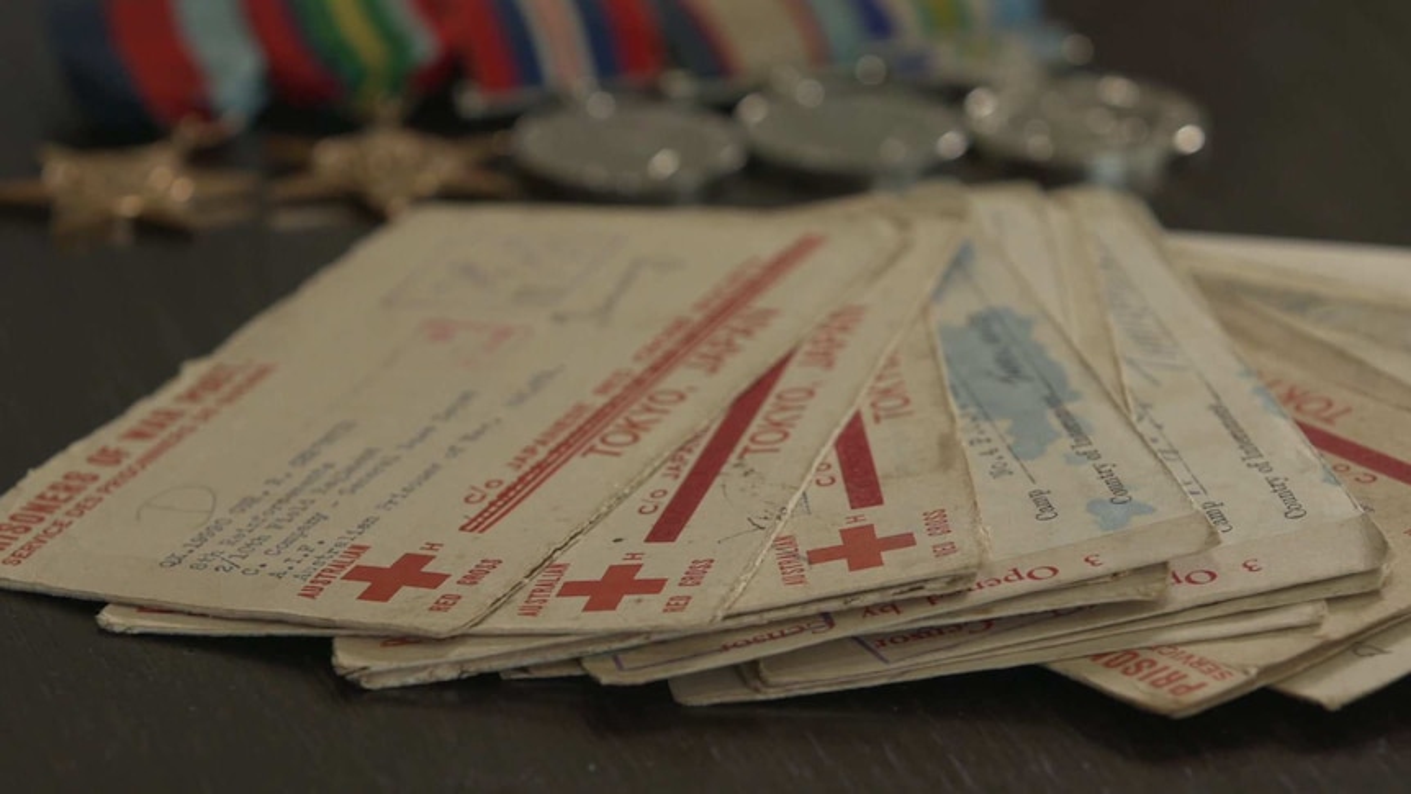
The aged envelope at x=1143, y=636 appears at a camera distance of 278 millimeters.
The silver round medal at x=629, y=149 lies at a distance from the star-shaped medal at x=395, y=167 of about 38 millimeters.
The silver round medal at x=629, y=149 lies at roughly 402 millimeters from the camera.
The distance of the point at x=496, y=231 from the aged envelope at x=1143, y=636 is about 134 millimeters.
